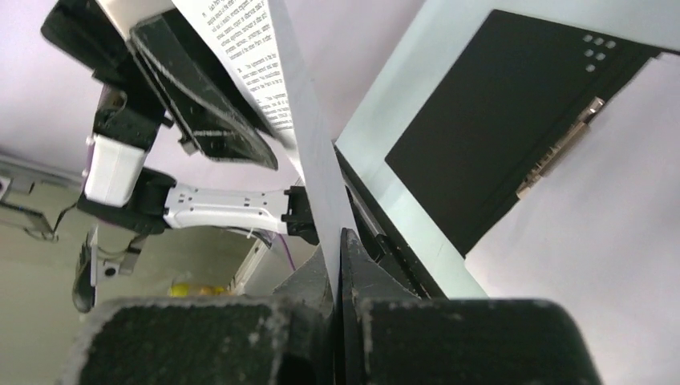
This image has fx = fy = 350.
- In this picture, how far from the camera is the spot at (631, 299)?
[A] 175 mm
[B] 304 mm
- B
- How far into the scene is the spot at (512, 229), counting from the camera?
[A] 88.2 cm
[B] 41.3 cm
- B
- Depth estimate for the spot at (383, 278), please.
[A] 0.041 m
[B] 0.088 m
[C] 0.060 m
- B
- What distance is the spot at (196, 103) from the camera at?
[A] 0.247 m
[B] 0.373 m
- A
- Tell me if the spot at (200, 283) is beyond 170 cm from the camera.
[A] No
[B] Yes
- A
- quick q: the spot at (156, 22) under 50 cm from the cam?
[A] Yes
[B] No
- A
